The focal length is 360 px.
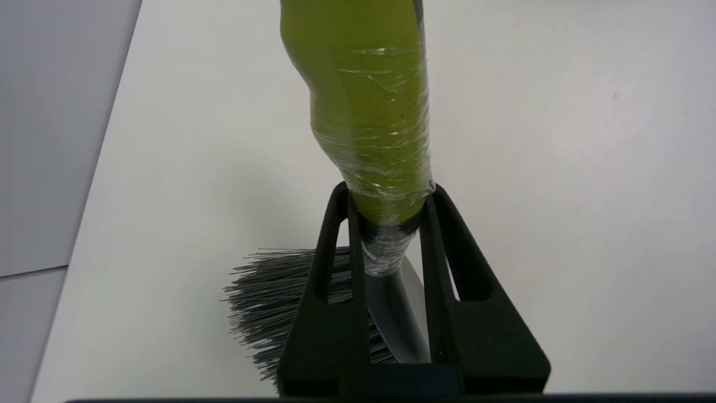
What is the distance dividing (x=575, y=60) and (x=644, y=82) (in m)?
0.046

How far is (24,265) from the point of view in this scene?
29.3 centimetres

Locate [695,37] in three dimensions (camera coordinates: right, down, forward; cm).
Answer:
(21.9, -11.1, 23.7)

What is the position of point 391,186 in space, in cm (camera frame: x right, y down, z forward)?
(0.8, -0.5, 10.0)

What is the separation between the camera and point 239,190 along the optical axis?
297 mm

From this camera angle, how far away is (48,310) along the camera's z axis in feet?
1.081

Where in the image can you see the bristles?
(274, 301)

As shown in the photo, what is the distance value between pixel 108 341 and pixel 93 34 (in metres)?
0.262

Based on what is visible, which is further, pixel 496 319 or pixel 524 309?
pixel 524 309

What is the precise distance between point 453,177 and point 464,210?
2.5 centimetres

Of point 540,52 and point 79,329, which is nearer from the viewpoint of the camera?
point 540,52

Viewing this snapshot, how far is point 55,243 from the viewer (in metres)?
0.313

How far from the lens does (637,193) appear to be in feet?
0.795

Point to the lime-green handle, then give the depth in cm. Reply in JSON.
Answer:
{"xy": [366, 112], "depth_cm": 8.4}

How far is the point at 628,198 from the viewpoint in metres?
0.243

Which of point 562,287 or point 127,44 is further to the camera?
point 127,44

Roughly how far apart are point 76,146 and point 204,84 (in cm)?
12.1

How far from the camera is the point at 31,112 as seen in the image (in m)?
0.262

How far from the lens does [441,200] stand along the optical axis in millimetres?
111
